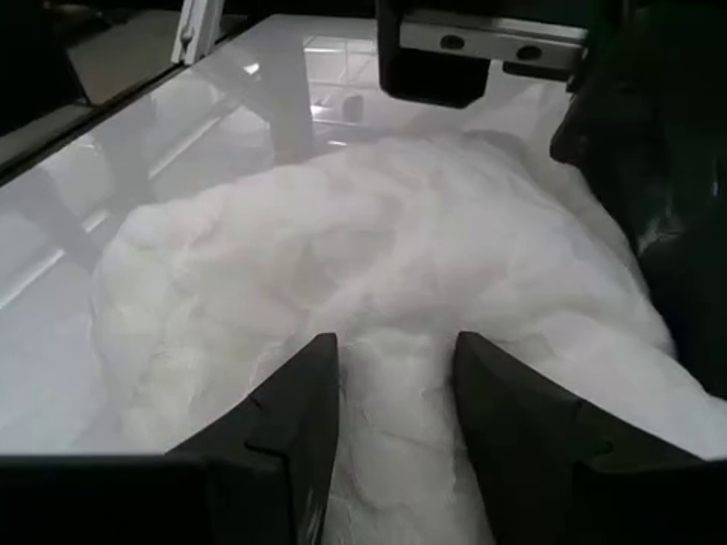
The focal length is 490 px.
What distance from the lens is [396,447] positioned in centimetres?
9.8

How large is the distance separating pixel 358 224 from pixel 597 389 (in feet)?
0.22

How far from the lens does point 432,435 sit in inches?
3.92

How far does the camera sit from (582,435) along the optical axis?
65 mm

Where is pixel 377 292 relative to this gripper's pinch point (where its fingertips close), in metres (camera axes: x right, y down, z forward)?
(-0.004, -0.014, 0.007)

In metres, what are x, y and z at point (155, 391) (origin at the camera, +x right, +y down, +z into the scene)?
(-0.048, 0.027, 0.111)

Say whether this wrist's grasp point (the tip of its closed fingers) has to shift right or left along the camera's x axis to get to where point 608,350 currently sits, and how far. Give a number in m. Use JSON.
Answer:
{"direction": "right", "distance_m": 0.045}

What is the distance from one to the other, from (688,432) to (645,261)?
46 millimetres

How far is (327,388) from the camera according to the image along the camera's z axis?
84mm

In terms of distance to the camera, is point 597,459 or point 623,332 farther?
point 623,332

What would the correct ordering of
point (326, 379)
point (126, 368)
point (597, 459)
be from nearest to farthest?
point (597, 459), point (326, 379), point (126, 368)

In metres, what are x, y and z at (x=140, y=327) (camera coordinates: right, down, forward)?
(-0.056, 0.014, 0.120)

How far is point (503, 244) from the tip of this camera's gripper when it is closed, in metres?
0.04

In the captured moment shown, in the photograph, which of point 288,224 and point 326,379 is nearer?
point 326,379

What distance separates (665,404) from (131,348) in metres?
0.12

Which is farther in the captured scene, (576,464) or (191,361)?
(191,361)

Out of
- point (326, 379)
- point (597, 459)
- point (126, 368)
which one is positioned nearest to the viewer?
point (597, 459)

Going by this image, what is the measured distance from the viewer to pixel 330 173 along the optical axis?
140 millimetres

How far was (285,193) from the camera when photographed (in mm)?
136

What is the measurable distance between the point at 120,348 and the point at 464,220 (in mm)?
92

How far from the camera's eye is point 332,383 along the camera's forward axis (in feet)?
0.29

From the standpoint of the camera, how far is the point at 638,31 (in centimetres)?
11.9

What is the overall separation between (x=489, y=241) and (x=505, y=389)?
0.162 ft

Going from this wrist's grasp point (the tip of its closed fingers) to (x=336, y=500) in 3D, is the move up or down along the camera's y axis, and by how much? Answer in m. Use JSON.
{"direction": "down", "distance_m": 0.027}

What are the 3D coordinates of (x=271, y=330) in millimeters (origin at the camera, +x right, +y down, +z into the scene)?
(-22, 14, 116)

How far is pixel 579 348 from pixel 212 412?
8.1 cm

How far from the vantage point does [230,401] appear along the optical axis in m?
0.11
